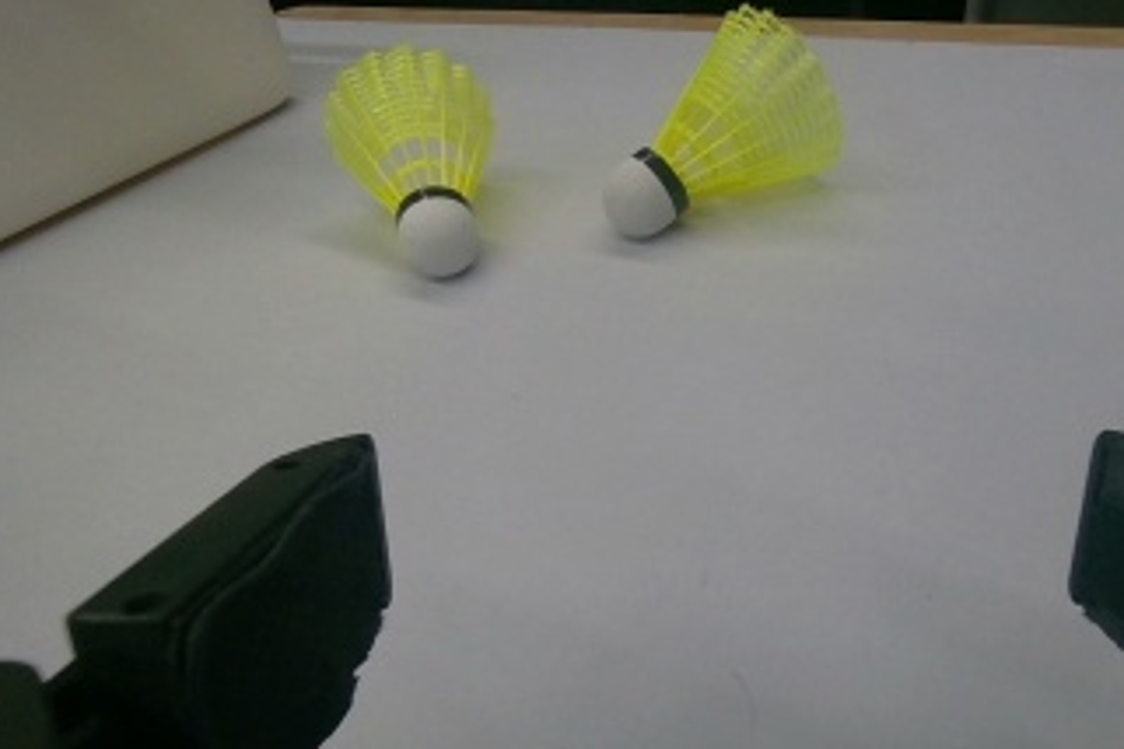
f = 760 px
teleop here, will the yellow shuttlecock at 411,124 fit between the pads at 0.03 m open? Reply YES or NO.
NO
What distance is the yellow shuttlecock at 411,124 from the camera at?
About 0.266 m.
